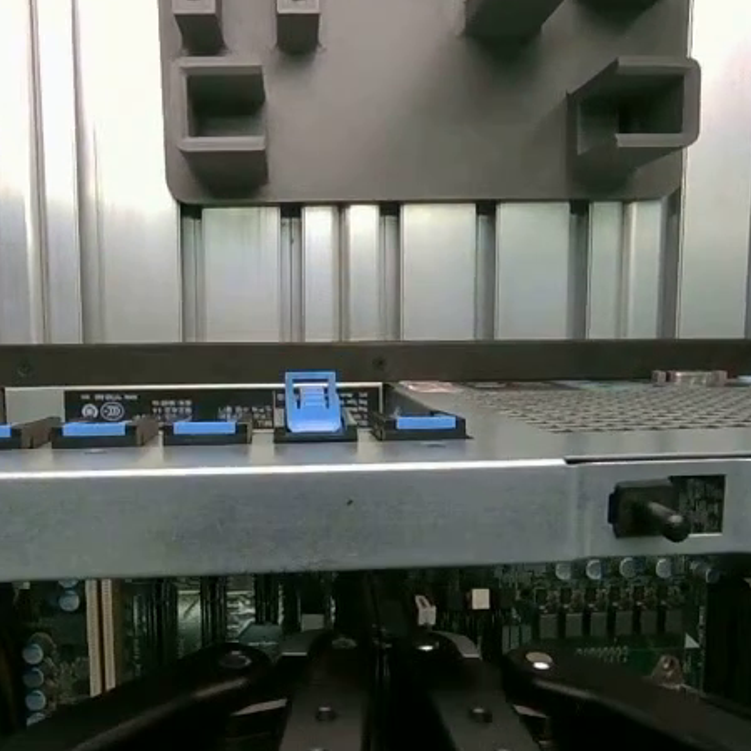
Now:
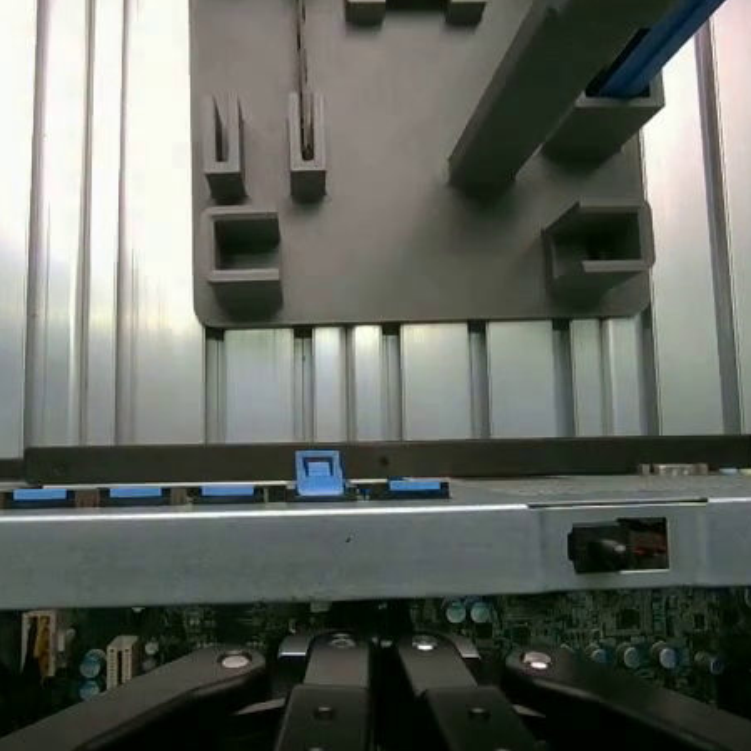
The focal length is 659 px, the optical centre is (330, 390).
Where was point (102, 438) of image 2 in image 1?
[69, 330]
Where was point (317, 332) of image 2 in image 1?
[307, 211]
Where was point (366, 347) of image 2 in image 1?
[362, 230]
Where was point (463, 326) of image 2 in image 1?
[470, 207]
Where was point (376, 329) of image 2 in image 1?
[373, 209]
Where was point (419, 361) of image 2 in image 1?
[420, 246]
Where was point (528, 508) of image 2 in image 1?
[566, 463]
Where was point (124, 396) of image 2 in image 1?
[91, 283]
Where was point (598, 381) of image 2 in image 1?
[615, 271]
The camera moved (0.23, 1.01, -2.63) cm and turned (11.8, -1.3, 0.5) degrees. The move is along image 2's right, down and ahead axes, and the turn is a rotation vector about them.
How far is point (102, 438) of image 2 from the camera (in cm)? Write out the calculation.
Match in image 1: (69, 330)
Lens distortion: small
With the camera's turn undone = (69, 330) rotated by (-11.8, 1.3, -0.5) degrees = (86, 468)
Disparity in y = 468 - 438 = 30 px
Pixels from centre = 468 - 390 = 78 px
Depth = (focal length · move down - pixels from centre · move ahead) / disparity = (659 · 1.01 - 78 · (-2.63)) / 30 = (665.59 - (-205.14)) / 30 = 870.73 / 30 = 29.0 cm
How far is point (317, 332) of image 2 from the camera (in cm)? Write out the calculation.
Match in image 1: (307, 211)
Lens distortion: small
With the camera's turn undone = (307, 211) rotated by (-11.8, 1.3, -0.5) degrees = (322, 351)
Disparity in y = 351 - 332 = 19 px
Pixels from centre = 351 - 390 = -39 px
Depth = (focal length · move down - pixels from centre · move ahead) / disparity = (659 · 1.01 - (-39) · (-2.63)) / 19 = (665.59 - 102.57) / 19 = 563.02 / 19 = 29.6 cm
